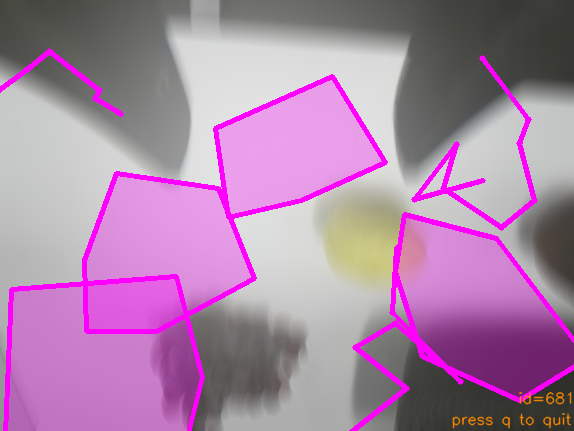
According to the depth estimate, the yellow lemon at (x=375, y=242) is 364mm from the camera.
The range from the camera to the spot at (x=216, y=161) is 379mm.
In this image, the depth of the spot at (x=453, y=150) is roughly 377mm.
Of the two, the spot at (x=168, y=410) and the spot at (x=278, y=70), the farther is the spot at (x=168, y=410).
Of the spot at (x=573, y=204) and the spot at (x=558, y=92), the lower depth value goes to the spot at (x=558, y=92).
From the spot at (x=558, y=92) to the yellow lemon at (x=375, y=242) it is 185mm.
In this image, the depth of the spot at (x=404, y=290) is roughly 476mm.
